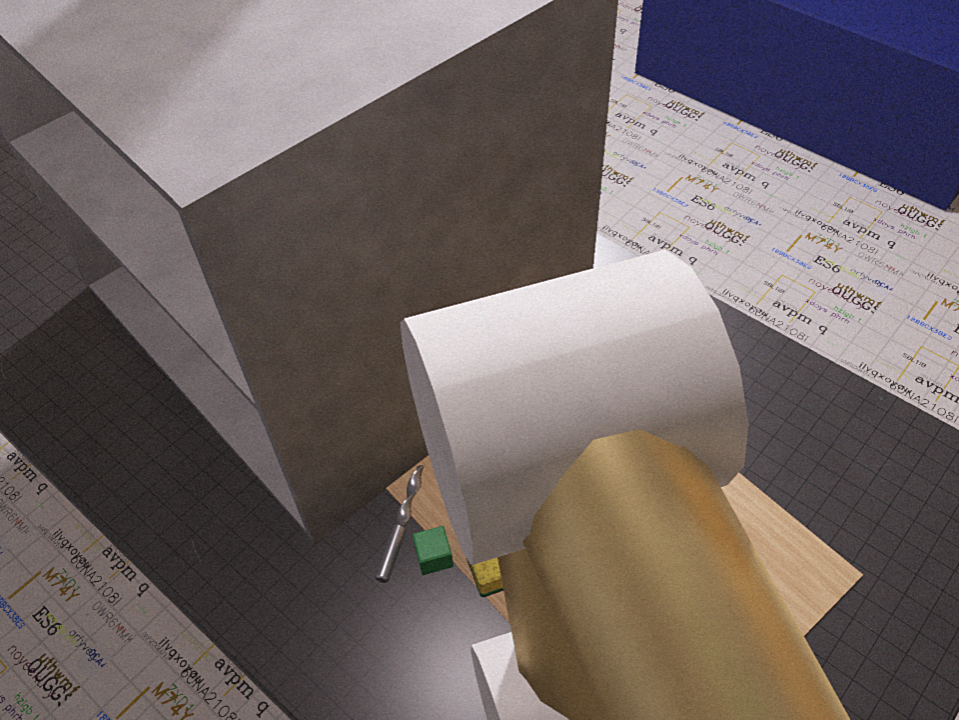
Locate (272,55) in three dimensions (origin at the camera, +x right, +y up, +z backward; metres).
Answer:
(-0.120, 0.175, -0.527)

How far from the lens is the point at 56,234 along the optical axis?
0.973 metres

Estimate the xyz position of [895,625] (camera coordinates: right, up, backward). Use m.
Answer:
(0.312, -0.199, -0.684)

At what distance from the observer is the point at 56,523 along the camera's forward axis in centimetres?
146.3

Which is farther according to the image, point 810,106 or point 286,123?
point 810,106

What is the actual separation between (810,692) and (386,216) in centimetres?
36.9

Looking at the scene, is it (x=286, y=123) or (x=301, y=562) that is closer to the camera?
(x=286, y=123)

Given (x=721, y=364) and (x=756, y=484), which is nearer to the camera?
(x=721, y=364)

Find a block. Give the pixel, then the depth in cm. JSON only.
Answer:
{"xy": [433, 550], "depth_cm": 70.5}

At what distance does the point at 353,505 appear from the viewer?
747 millimetres

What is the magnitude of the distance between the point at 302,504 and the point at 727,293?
3.951 ft

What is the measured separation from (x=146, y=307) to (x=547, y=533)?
675 mm

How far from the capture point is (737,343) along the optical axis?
0.852 metres

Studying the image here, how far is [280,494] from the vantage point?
0.761 m

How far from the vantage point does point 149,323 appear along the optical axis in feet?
2.891

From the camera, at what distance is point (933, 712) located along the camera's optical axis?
2.117ft

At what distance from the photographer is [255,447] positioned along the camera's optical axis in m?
0.790

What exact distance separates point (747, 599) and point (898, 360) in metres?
1.450
